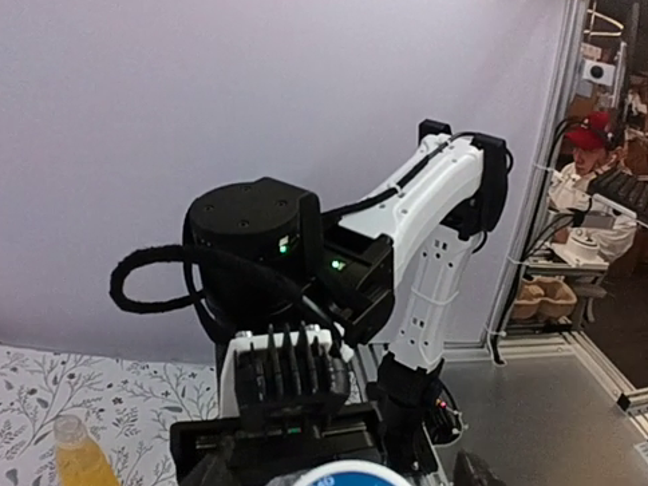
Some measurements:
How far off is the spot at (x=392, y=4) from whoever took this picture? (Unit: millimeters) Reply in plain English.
The spot at (x=392, y=4) appears at a camera distance of 611mm.
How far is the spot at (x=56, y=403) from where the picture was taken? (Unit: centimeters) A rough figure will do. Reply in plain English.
The spot at (x=56, y=403) is at a depth of 60cm.
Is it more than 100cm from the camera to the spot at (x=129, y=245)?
No.
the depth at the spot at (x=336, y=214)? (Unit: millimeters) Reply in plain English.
Looking through the camera, the spot at (x=336, y=214) is about 354mm away.
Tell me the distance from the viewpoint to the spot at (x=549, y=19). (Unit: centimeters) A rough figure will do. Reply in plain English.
The spot at (x=549, y=19) is at a depth of 64cm.
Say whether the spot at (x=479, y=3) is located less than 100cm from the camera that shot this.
Yes.
